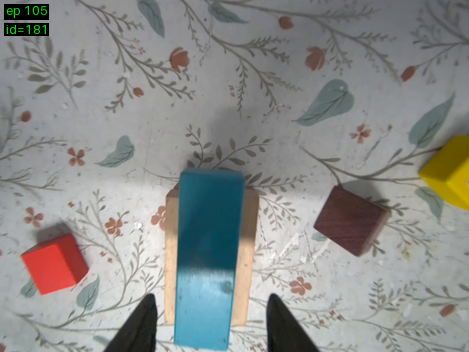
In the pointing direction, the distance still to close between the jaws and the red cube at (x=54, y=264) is 48 mm.
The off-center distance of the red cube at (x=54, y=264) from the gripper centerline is 102 mm left.
